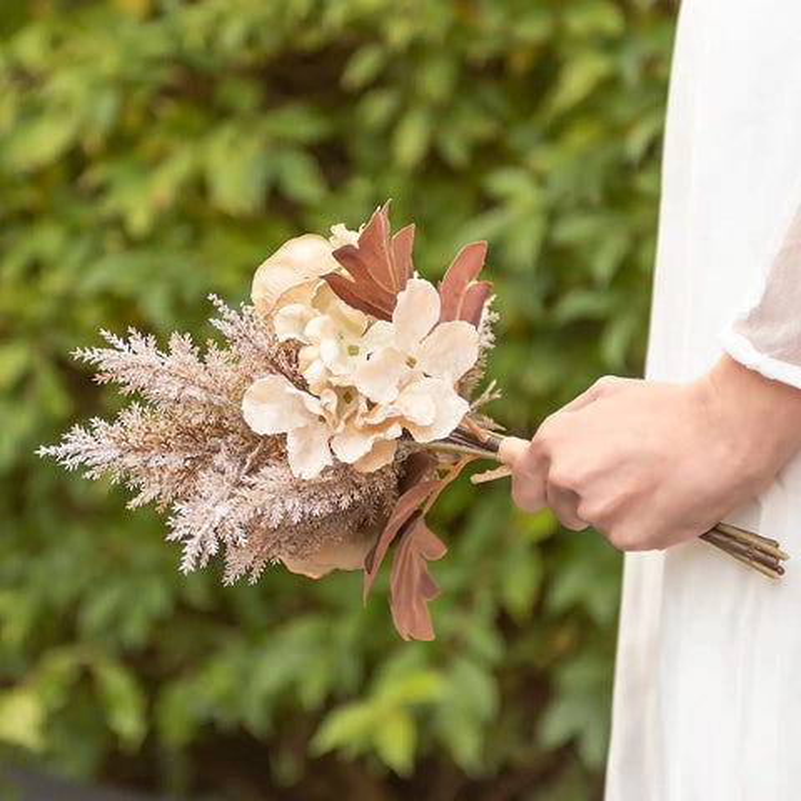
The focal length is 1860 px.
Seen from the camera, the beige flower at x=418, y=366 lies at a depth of 0.86 metres.
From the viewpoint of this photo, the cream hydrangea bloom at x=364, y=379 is 0.84 metres away.
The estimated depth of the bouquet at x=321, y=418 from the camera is 0.85 metres.
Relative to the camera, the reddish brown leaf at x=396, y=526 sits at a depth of 0.88 metres.
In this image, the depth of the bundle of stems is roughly 0.84 metres.
